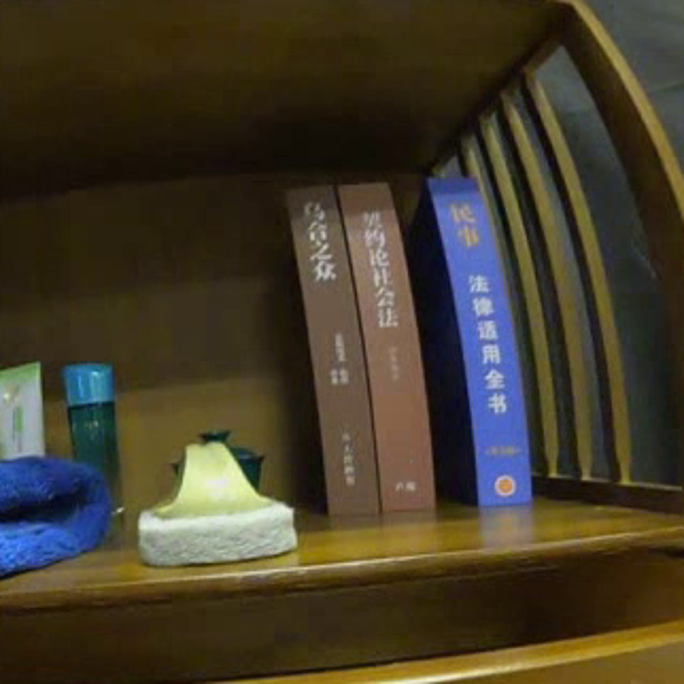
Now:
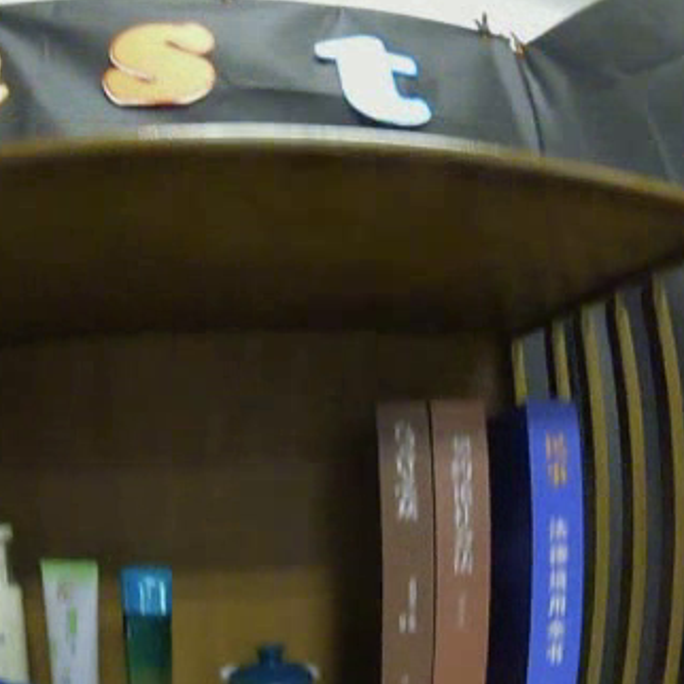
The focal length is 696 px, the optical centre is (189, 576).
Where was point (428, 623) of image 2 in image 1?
[360, 377]
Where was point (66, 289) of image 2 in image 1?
[0, 131]
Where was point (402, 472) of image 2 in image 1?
[316, 242]
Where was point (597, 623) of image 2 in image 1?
[544, 393]
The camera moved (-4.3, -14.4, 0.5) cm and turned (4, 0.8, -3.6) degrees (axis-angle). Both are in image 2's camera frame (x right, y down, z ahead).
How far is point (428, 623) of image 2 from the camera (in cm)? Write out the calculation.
In image 1: (360, 377)
Lens distortion: too large to triangulate
Estimated depth ~ 43.9 cm
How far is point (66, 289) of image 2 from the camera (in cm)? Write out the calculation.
In image 1: (0, 131)
Lens distortion: too large to triangulate
Estimated depth ~ 43.2 cm
